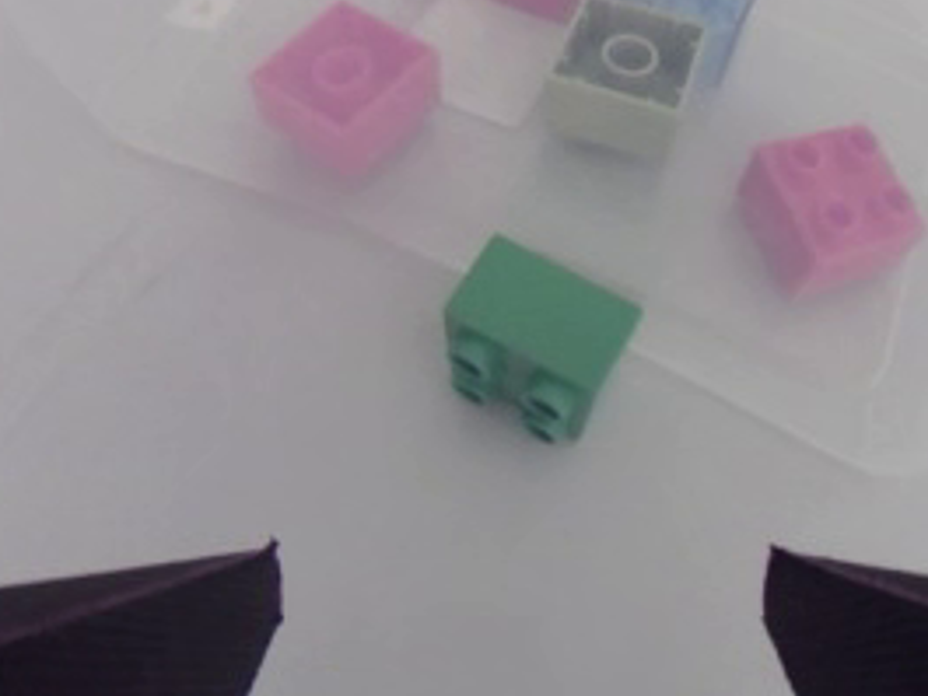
> From the middle of the image, which direction, left or right, should a sideways sweep go so that it meets the grey brick near (621, 71) on its way to the border?
right
> Would moving the grey brick near (621, 71) a bit to the right, as the camera sees it, bring it sideways closer to the pink brick near (824, 201)?
yes
> If a marble started at the pink brick near (824, 201) and rolled straight toward the left edge of the photo, would it cross the photo's centre line?
yes
> With y growing downward, would a filter keeping objects whose y is smaller than the y of the grey brick near (621, 71) keep the pink brick near (824, 201)?
no
